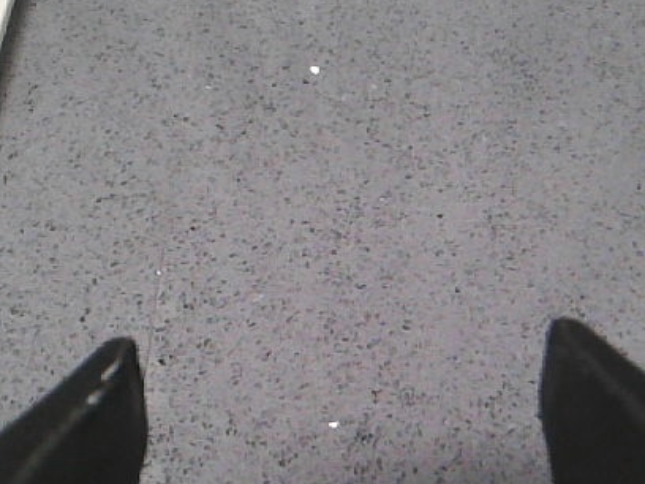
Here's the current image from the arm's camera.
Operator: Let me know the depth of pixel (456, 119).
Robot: That's 0.368 m.
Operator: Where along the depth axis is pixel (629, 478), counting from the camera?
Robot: 0.087 m from the camera.
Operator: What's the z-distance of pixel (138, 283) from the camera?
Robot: About 0.326 m.
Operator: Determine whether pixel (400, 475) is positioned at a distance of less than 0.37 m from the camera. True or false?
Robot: true
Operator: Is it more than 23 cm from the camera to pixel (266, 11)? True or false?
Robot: true
